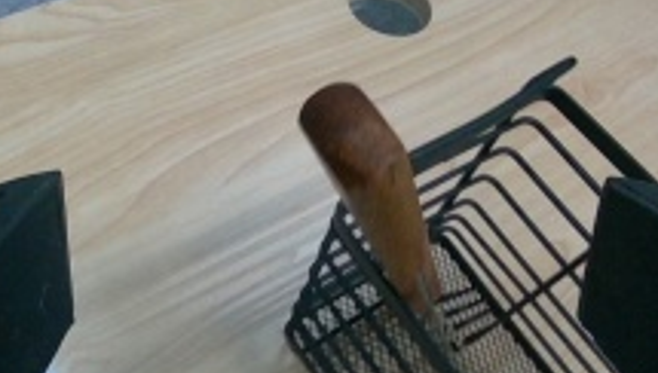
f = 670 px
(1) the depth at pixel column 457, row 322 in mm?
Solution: roughly 294 millimetres
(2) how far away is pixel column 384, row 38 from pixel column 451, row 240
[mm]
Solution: roughly 128 millimetres
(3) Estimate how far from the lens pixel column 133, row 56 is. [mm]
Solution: roughly 337 millimetres
